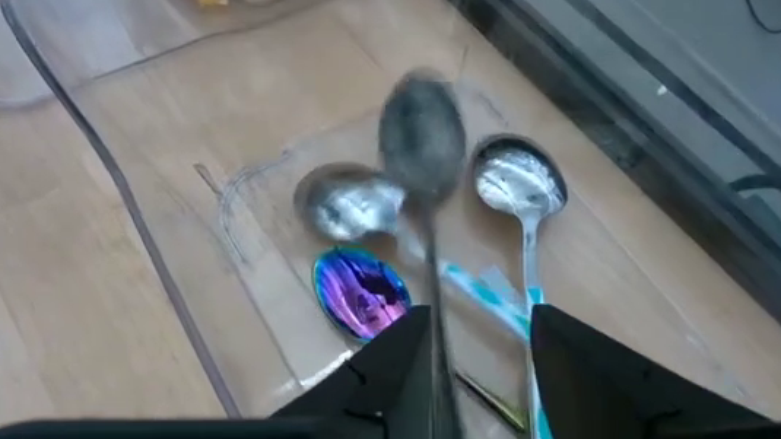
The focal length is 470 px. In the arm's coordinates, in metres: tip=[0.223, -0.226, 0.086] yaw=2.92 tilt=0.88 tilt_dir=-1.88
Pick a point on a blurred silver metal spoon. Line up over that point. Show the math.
Blurred silver metal spoon: at (421, 115)
Spot straight below the gripper: (442, 390)
Error right in the image ~ -0.011 m
Error up in the image ~ 0.122 m
Image right, in the arm's axes = (cos(yaw), sin(yaw)) = (cos(2.92), sin(2.92)) = (-0.976, 0.220)
Image up, in the arm's axes = (-sin(yaw), cos(yaw)) = (-0.220, -0.976)
Move = error right * image right + error up * image up = -0.011 * (-0.976, 0.220) + 0.122 * (-0.220, -0.976) = (-0.016, -0.121) m
Target = tip + move = (0.223, -0.226) + (-0.016, -0.121) = (0.207, -0.347) m
Distance to move = sqrt((-0.016)**2 + (-0.121)**2) = 0.122 m
Already lined up (within 0.02 m)? 0.122 >= 0.02, so no
